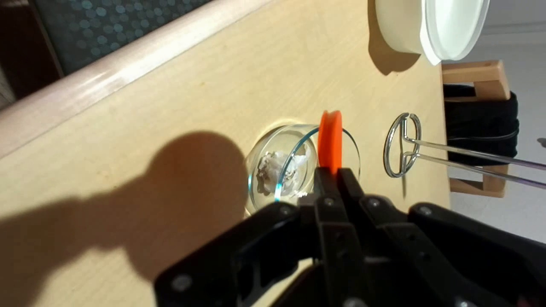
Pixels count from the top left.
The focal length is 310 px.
Input: Edge to edge, how wide is the lid? Answer in a sentence.
Output: Side to side, the width of the lid is about 13 mm.
Input: Between the white bowl and the crumpled paper, which is nearer the lens? Answer in a sentence.
Output: Checking the crumpled paper against the white bowl, the one with less depth is the crumpled paper.
Input: At what distance from the camera does the lid appear? Answer in a sentence.
Output: The camera sees the lid at a depth of 169 mm.
